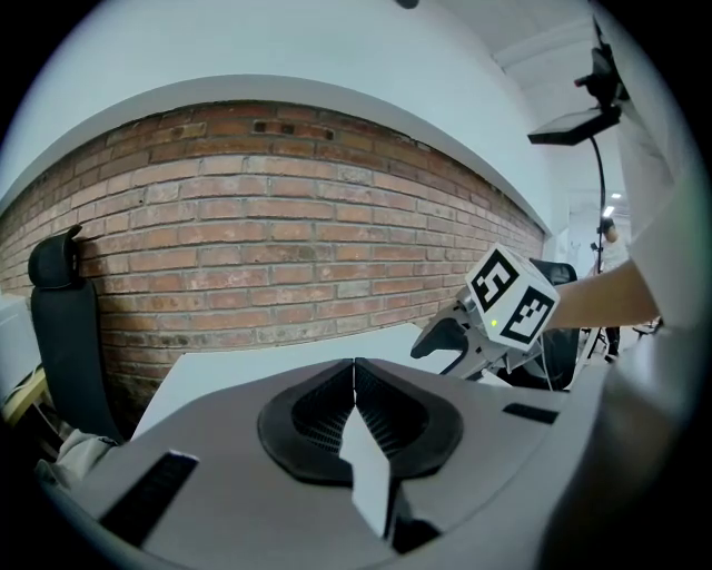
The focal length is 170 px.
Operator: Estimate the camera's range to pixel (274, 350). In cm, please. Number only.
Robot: 45.4
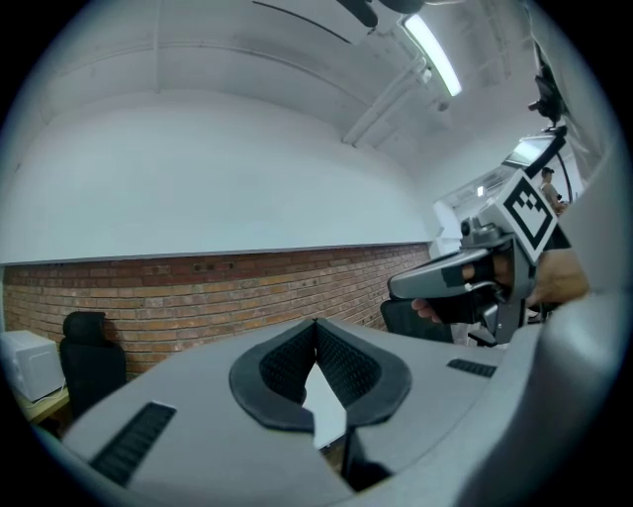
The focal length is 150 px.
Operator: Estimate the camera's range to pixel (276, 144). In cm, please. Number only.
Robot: 105.8
